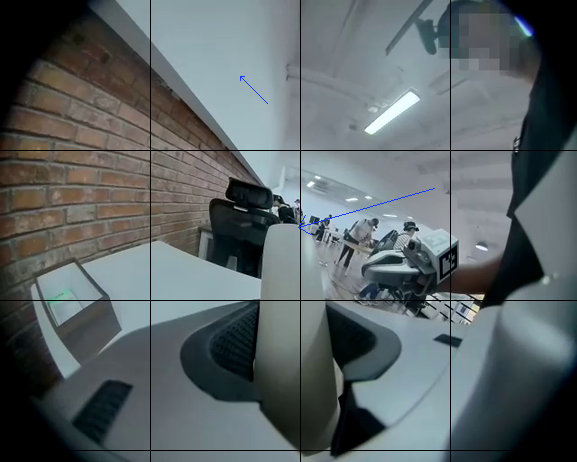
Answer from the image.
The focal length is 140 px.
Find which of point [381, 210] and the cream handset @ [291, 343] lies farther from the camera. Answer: point [381, 210]
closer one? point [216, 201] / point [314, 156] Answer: point [216, 201]
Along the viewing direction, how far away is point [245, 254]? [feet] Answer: 3.3 ft
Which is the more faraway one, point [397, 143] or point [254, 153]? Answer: point [397, 143]
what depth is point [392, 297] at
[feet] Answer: 8.0 ft
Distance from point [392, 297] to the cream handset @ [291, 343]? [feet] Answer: 11.6 ft
